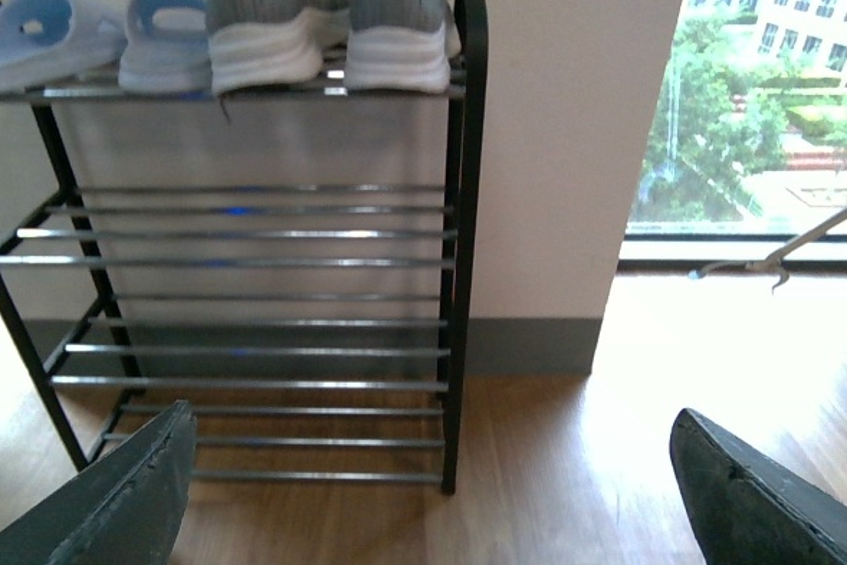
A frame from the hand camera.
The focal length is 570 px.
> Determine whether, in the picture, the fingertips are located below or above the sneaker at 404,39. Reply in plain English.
The fingertips appear below the sneaker at 404,39 in the picture.
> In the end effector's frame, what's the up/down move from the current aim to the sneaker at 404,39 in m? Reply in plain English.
In the tool frame, the up-or-down offset from the tool line to the sneaker at 404,39 is 0.02 m up.
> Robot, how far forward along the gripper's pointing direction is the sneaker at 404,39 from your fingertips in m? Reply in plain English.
Along where the gripper points, the separation between its tips and the sneaker at 404,39 is 0.37 m.
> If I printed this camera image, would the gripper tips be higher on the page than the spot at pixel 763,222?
No.
